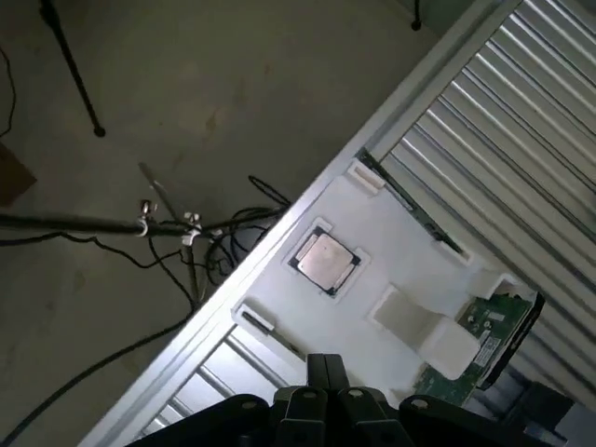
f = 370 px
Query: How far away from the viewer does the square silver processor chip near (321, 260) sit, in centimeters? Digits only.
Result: 33.6
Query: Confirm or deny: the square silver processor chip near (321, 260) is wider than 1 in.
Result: Yes.
